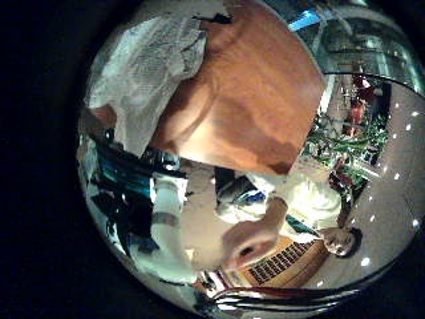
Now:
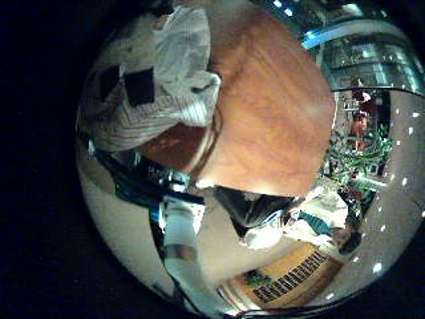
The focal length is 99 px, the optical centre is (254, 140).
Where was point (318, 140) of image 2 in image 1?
[298, 121]
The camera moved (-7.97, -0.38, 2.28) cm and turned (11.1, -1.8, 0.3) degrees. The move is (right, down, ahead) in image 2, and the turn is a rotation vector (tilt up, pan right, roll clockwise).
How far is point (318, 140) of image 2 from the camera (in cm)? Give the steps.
Match in image 1: (298, 121)
Lens distortion: too large to triangulate
Depth ≈ 41.4 cm
